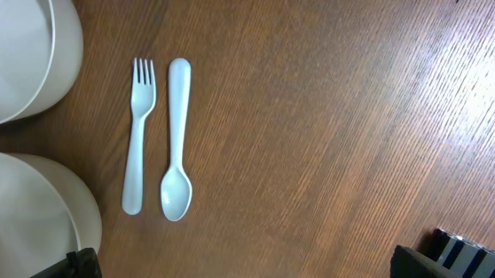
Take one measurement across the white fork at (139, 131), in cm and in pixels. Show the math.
Physical size: about 16.2 cm
Edges: (133, 214), (146, 59)
Size in the image = sqrt((146 - 133)^2 + (214 - 59)^2) = 156 px
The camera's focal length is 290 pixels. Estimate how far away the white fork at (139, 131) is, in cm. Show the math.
Distance from the camera = focal length * physical size / size in the image = 290 * 16.2 / 156 = 30.1 cm
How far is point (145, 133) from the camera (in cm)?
29.9
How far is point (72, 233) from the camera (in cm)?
32.8
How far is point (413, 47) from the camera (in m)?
0.254
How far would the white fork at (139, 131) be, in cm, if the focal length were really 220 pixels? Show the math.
Distance from the camera = focal length * physical size / size in the image = 220 * 16.2 / 156 = 22.8 cm
